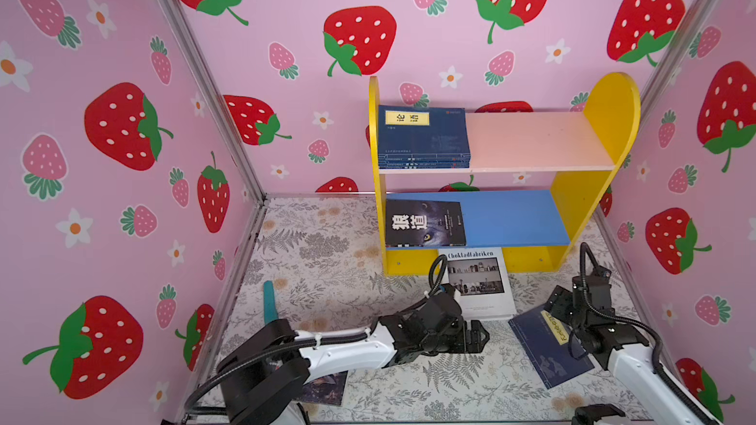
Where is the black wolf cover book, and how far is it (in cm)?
(410, 223), 95.3 cm
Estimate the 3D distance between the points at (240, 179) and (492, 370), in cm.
98.1
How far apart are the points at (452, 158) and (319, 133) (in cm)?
53.7
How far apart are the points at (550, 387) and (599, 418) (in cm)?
18.6
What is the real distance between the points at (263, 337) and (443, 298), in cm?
32.3
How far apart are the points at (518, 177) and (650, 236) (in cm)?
43.4
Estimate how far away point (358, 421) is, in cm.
79.5
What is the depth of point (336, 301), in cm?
98.6
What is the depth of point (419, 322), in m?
0.655
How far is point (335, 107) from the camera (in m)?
1.022
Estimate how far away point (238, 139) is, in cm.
109.1
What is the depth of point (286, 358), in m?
0.483
